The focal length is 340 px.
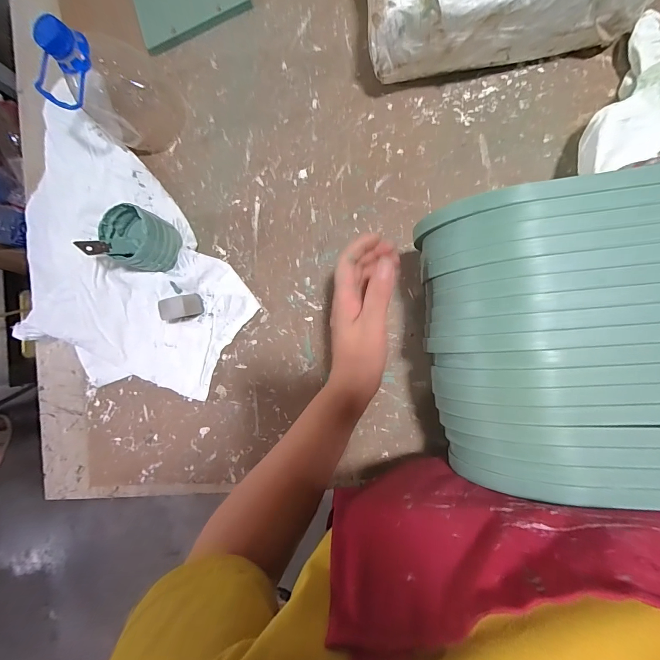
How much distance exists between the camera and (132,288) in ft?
1.426

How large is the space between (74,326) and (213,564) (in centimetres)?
34.2

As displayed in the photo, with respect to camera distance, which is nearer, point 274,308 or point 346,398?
point 346,398

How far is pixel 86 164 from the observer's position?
1.505ft

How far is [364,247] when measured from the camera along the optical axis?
304mm

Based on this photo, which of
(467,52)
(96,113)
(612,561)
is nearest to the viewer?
(612,561)

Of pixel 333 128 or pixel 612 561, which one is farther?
pixel 333 128

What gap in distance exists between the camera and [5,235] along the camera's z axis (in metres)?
1.095

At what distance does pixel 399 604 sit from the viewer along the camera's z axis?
157 mm

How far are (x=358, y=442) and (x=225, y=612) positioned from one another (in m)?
0.210

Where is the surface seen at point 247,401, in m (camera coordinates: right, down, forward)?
(-0.100, 0.087, 0.415)

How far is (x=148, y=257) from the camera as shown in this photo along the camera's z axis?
393mm

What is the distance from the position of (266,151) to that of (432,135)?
0.194 meters

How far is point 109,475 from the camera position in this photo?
0.456 m

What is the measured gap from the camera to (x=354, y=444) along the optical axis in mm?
387

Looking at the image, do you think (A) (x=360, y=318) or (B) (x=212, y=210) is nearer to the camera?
(A) (x=360, y=318)

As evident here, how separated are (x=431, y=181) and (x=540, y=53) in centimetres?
15.7

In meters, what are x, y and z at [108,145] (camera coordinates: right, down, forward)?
(-0.284, -0.238, 0.440)

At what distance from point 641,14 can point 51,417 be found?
32.00 inches

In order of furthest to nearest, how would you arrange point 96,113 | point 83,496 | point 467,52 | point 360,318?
point 83,496, point 96,113, point 467,52, point 360,318

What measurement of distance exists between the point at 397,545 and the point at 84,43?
50.7 centimetres

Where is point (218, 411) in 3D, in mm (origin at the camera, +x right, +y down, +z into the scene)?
(-137, 100, 422)

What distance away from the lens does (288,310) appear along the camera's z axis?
16.02 inches
